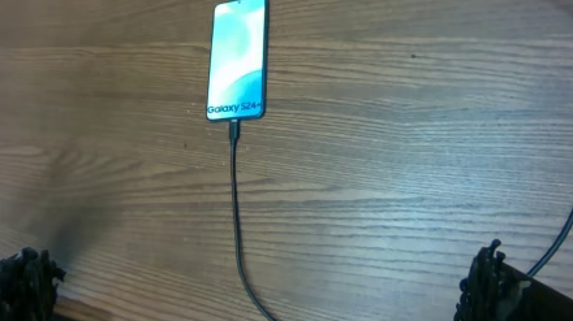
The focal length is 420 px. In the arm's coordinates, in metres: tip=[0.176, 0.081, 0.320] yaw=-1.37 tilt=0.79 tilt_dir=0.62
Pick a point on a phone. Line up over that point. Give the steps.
Phone: at (236, 91)
Spot straight below the gripper: (401, 248)
Error right in the image ≈ -0.172 m
Error up in the image ≈ 0.178 m
Image right, in the arm's axes = (cos(yaw), sin(yaw)) = (cos(-1.37), sin(-1.37)) = (0.199, -0.980)
Image up, in the arm's axes = (-sin(yaw), cos(yaw)) = (0.980, 0.199)
Move = error right × image right + error up × image up = -0.172 × (0.199, -0.980) + 0.178 × (0.980, 0.199) = (0.140, 0.204) m
New position = tip + move = (0.176, 0.081) + (0.140, 0.204) = (0.316, 0.285) m
Distance to move = √(0.140² + 0.204²) = 0.247 m
Already lined up (within 0.02 m)? 0.247 ≥ 0.02, so no
